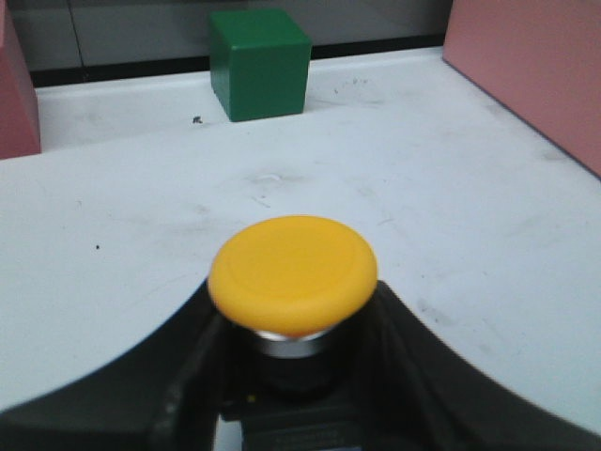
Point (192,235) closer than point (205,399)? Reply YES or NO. NO.
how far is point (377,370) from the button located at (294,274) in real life Approx. 2.7cm.
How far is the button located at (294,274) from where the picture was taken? Approx. 10.1cm.
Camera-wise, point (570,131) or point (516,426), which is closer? Point (516,426).
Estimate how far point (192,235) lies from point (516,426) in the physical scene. Approx. 16.7cm.
